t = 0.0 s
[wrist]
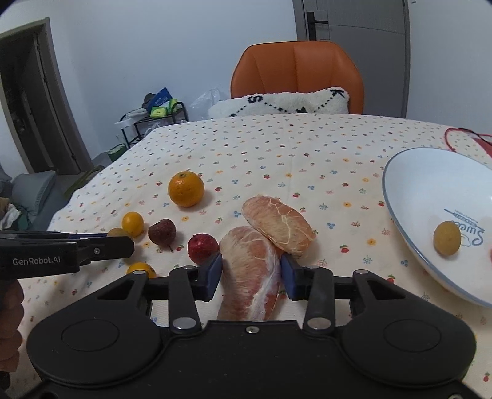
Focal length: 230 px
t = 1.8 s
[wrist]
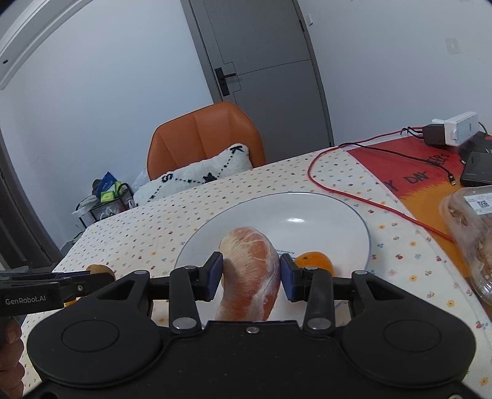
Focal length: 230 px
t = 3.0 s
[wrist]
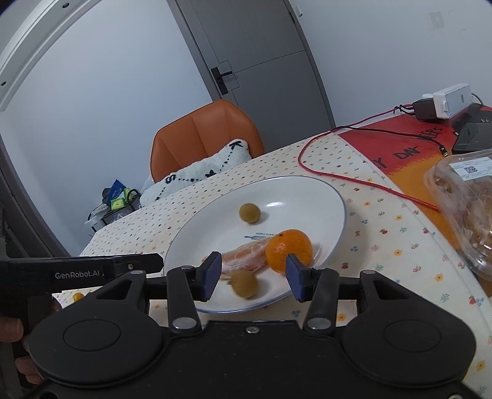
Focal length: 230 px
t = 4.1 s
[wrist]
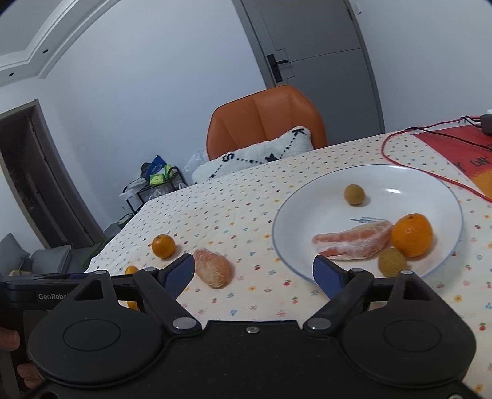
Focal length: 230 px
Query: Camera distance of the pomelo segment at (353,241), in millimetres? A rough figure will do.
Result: 202
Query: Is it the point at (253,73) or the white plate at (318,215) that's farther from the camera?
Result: point at (253,73)
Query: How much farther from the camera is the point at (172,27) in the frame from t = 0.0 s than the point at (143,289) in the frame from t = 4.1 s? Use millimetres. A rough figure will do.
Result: 1317
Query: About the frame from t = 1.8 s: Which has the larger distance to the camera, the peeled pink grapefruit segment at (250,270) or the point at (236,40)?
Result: point at (236,40)
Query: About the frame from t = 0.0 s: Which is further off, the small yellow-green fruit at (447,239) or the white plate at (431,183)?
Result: white plate
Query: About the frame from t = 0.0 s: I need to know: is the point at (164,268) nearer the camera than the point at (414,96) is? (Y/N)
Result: Y
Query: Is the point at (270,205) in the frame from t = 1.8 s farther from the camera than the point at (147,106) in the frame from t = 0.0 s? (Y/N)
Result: N
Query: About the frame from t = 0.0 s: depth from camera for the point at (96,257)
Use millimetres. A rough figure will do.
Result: 137
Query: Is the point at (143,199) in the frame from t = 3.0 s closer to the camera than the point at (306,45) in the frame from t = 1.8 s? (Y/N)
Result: Y
